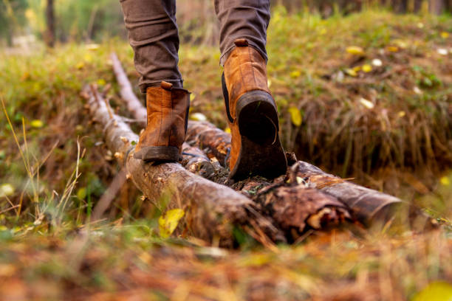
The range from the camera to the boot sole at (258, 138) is 119.6 cm.
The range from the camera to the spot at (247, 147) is 119.3 cm.
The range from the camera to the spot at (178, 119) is 137.5 cm.
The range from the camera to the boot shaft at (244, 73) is 121.3 cm.
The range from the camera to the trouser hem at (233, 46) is 126.5 cm.
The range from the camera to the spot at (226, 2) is 130.0 cm.
